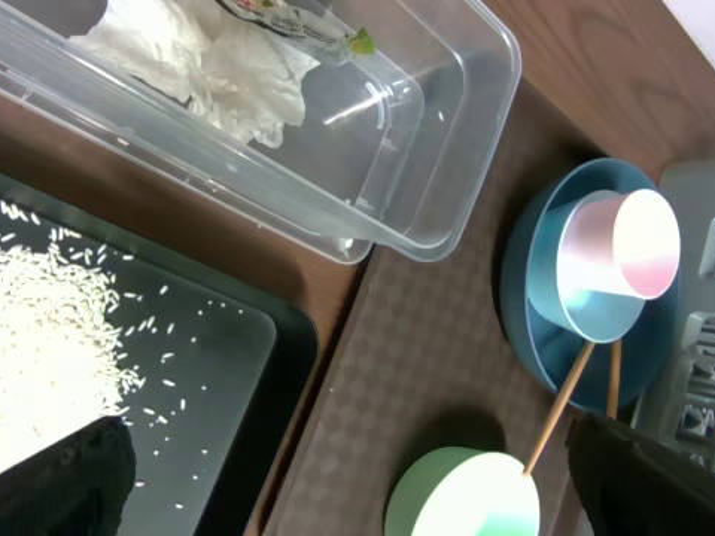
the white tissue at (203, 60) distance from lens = 23.7 centimeters
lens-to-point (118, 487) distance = 8.9 centimeters
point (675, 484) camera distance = 6.7 centimeters
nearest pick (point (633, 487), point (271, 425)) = point (633, 487)
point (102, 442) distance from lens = 8.3 centimeters
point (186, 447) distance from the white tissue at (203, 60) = 21.0 centimeters
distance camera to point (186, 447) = 27.4 centimeters
